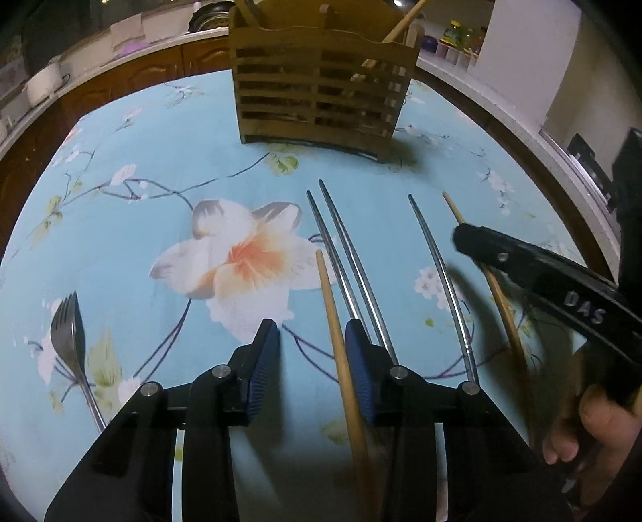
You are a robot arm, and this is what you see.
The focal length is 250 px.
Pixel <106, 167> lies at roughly 19 cm from the camera.
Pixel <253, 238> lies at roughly 16 cm from the camera.
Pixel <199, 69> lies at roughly 78 cm from the camera.
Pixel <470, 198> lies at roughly 20 cm from the camera.
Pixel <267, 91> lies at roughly 17 cm from the camera.
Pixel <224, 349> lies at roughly 12 cm from the camera.
